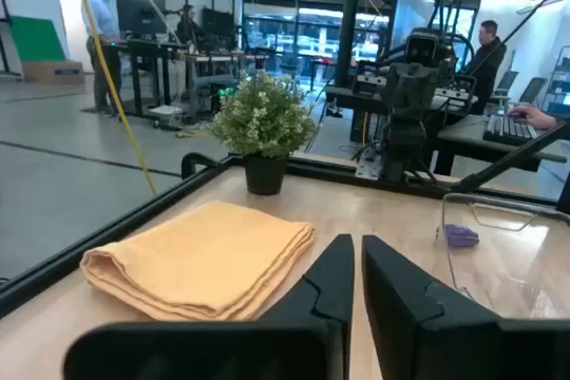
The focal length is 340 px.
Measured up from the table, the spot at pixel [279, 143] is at 4.4 in.
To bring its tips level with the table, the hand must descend 8.4 in.
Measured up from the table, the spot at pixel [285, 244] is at 0.8 in.
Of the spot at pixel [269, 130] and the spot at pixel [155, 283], the spot at pixel [155, 283] is lower.
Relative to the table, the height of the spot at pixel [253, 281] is 0.8 in.
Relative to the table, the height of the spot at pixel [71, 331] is 0.0 in.
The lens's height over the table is 10.8 in.
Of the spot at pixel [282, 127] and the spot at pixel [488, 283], the spot at pixel [488, 283] is lower.
